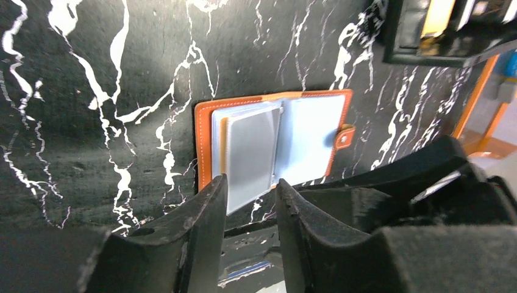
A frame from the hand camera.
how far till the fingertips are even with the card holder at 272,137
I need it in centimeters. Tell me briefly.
7.5 cm along the approach axis.
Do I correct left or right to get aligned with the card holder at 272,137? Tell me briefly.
The card holder at 272,137? right.
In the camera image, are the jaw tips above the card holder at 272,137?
No.
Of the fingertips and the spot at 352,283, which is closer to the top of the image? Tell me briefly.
The fingertips are closer to the top edge than the spot at 352,283.
